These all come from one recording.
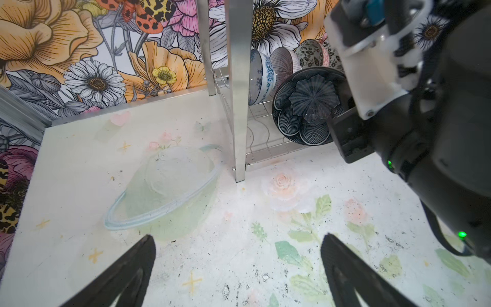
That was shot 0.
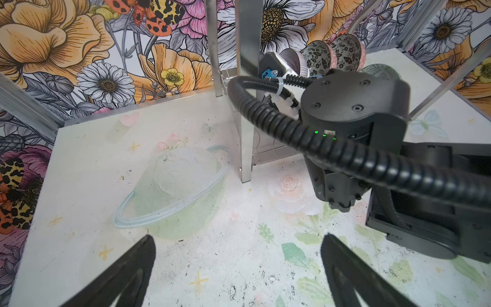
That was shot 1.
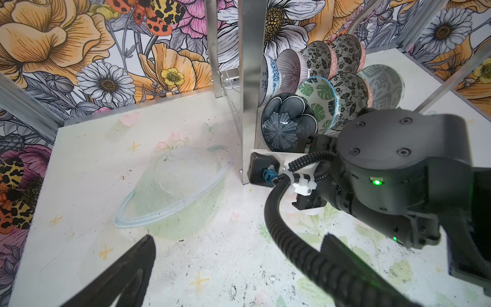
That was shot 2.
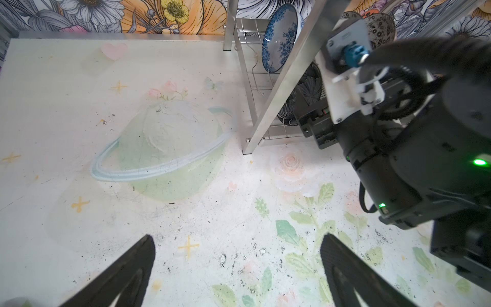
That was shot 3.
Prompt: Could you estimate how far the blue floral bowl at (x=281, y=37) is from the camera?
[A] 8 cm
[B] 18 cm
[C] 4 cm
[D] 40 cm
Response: D

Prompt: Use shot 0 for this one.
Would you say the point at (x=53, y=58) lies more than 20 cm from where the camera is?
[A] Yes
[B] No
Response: A

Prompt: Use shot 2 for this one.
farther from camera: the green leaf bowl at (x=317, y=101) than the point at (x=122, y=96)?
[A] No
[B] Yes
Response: A

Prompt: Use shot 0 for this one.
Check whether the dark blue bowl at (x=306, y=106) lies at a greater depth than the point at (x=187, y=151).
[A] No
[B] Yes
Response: A

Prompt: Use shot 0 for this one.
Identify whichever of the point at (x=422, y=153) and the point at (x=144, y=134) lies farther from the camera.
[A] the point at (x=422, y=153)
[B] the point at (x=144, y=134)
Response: B

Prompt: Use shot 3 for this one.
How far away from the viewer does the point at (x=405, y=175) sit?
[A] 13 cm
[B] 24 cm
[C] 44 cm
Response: A

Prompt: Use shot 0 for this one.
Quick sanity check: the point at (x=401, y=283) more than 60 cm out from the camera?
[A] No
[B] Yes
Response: A

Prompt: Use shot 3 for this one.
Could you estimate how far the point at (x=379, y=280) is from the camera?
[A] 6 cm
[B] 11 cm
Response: A

